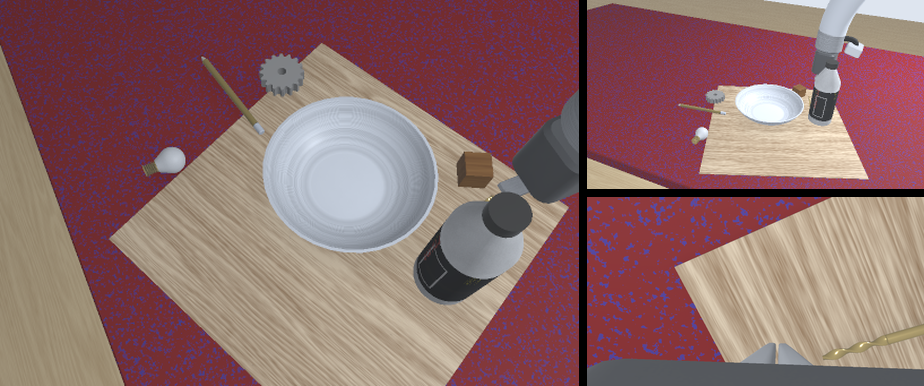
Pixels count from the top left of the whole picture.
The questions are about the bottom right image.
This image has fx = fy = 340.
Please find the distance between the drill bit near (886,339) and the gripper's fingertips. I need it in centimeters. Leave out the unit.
5.9

